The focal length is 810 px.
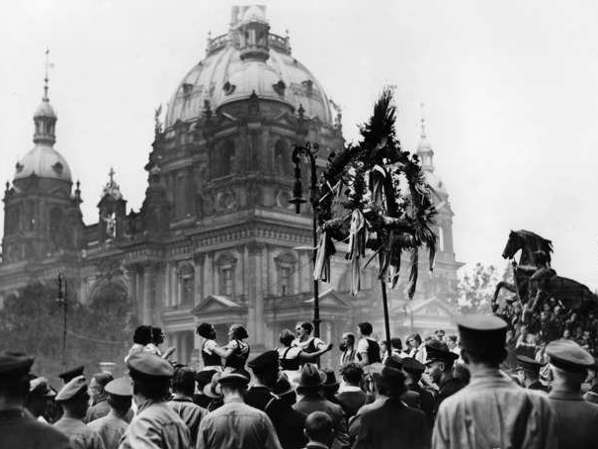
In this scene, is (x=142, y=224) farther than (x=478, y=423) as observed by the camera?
Yes

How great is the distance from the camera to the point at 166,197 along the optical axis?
6621cm

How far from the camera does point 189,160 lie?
66.5 m

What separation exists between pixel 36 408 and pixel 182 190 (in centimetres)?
5943

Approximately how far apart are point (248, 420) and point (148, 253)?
55.6 metres

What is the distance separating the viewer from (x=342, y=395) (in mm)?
9035

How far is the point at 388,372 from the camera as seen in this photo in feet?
22.0

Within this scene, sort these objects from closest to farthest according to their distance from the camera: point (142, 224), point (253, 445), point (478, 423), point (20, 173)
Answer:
point (478, 423)
point (253, 445)
point (142, 224)
point (20, 173)

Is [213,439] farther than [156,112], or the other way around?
[156,112]

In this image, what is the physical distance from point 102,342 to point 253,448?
175 ft

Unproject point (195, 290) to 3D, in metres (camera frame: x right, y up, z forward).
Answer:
(-7.17, -4.54, 56.12)

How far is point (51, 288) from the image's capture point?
62.6 meters

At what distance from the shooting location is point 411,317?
52.9 meters

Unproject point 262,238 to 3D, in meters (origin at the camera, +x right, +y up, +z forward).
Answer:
(-2.41, -0.94, 53.57)

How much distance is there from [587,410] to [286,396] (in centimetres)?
320

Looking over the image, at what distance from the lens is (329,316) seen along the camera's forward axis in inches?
1976

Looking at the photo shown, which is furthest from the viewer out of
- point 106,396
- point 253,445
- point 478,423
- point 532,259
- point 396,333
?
point 396,333

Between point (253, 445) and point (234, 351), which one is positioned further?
point (234, 351)

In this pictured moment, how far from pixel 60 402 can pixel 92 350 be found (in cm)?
5339

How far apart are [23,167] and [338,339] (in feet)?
136

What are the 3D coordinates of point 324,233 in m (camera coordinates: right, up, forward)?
(0.46, -0.17, 14.51)

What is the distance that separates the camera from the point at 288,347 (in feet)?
39.9

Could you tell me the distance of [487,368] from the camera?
4.49 metres
